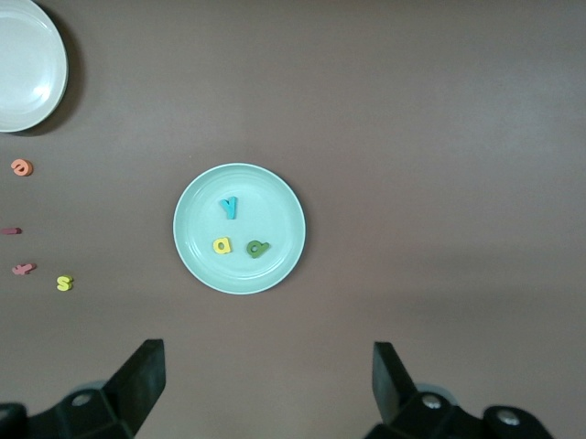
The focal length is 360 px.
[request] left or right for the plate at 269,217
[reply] Horizontally, the plate at 269,217 is offset from the gripper to the left.
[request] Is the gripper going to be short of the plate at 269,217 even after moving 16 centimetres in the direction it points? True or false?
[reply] True
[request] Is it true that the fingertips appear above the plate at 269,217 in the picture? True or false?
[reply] False.
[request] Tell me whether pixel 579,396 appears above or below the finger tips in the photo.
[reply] In the photo, pixel 579,396 is below the finger tips.
